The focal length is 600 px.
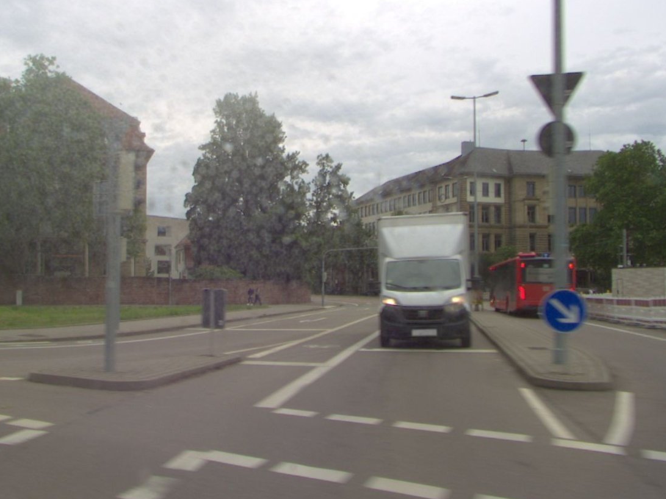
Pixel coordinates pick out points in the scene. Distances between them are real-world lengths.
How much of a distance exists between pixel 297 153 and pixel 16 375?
5883 centimetres

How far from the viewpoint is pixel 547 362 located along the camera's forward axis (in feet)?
32.9

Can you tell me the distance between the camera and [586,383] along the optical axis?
8.51 meters

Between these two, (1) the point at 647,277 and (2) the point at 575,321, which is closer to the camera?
(2) the point at 575,321

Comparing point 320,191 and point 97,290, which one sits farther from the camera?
point 320,191

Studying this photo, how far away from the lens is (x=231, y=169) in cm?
6433

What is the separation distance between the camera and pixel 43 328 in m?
18.8

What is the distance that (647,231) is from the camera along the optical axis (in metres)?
84.3

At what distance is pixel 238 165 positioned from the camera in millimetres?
63978

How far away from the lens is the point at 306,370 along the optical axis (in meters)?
10.2

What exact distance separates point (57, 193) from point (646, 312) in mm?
41479

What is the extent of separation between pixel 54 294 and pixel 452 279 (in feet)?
128

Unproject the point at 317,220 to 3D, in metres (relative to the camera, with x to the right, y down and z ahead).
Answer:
(-1.91, -3.03, 65.61)

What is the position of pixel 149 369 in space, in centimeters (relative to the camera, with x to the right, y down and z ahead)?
(-279, 177, 880)

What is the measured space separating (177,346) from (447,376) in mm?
7756

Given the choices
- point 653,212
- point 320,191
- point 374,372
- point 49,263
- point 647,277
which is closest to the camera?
point 374,372

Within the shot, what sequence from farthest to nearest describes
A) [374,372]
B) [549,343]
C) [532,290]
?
1. [532,290]
2. [549,343]
3. [374,372]

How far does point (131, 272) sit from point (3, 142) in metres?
17.0

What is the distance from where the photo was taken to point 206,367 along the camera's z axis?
970cm

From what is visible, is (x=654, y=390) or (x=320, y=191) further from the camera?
(x=320, y=191)

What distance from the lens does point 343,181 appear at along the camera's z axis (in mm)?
65835

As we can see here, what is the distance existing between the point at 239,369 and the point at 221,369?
1.03ft

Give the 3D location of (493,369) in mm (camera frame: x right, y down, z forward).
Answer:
(2582, 1918, 10415)
